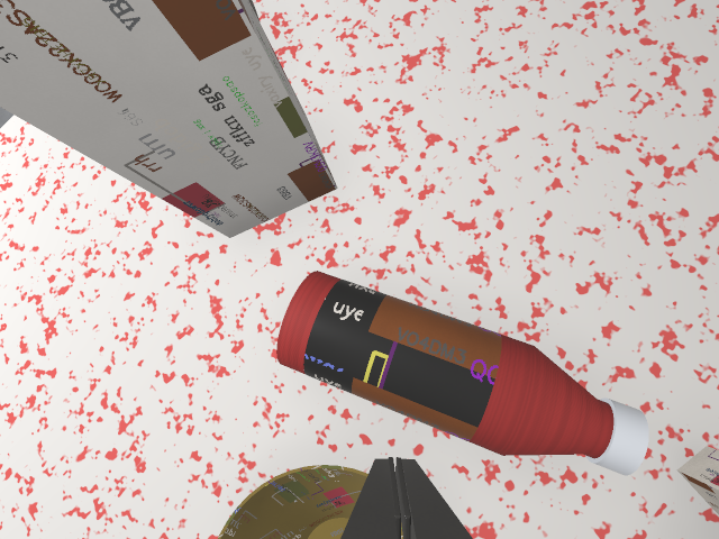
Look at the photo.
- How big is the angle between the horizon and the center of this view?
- 75 deg
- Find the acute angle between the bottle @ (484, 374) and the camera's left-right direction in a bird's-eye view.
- 20 deg
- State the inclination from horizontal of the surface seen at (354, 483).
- 48 deg
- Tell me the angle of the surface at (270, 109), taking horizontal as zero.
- 90 deg
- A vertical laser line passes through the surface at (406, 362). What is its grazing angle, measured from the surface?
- 87 deg
